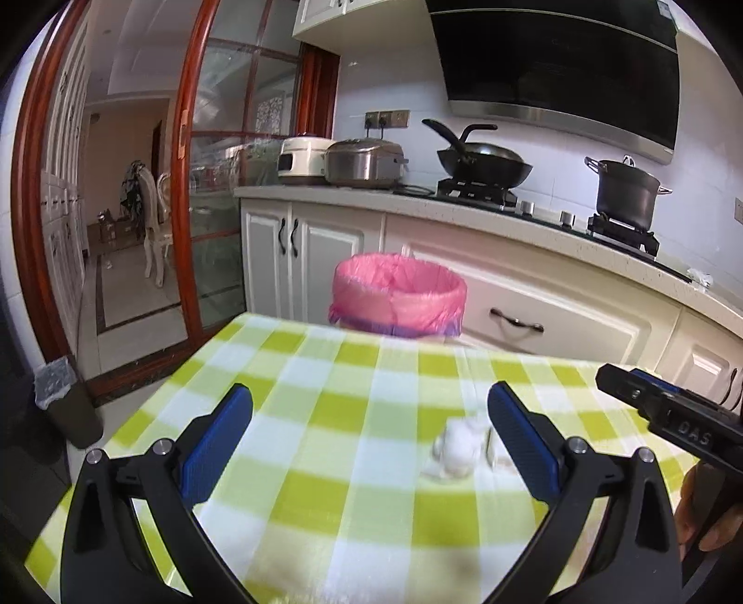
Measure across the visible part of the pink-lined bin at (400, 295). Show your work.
Physical span ≈ 23.7 cm
Edges: (330, 284), (466, 301)
Apparent span = sqrt((466 - 330)^2 + (301 - 284)^2) = 137 px
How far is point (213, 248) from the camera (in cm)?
123.5
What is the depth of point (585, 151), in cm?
71.7
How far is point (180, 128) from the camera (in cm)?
82.8
